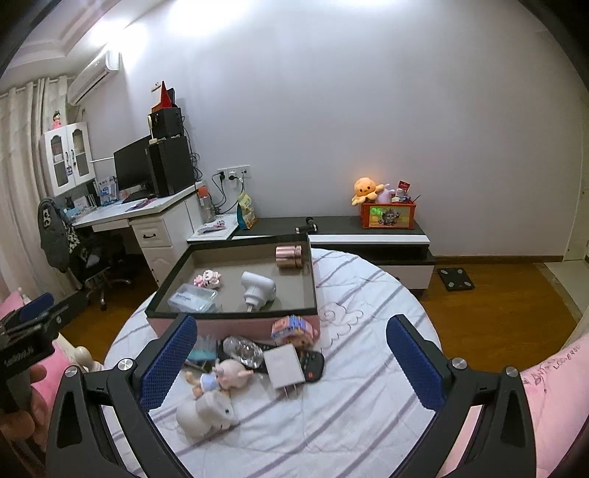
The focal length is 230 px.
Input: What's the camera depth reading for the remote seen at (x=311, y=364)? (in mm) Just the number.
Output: 264
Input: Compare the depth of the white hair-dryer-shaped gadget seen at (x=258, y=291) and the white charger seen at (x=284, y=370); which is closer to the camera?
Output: white charger
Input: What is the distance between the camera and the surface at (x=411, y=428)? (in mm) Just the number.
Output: 165
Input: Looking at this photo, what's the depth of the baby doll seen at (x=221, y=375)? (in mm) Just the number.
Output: 236
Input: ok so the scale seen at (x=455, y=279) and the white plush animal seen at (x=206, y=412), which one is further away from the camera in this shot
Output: scale
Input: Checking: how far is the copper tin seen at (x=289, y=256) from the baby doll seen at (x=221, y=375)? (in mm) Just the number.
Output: 275
